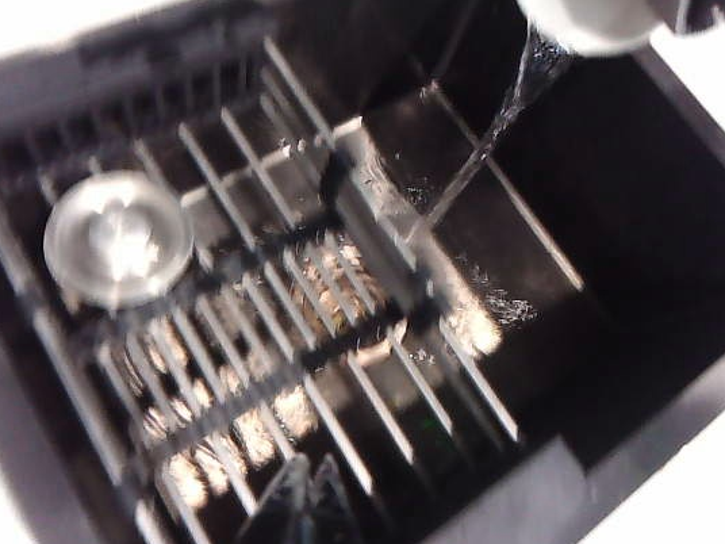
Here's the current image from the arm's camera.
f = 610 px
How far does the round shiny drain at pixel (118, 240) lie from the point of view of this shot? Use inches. Approx. 15.0 inches.
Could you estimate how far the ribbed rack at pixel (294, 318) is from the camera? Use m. Approx. 0.404 metres.
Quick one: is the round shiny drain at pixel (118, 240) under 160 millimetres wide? Yes.
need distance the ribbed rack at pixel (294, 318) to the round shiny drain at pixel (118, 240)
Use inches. Approx. 4.7 inches.
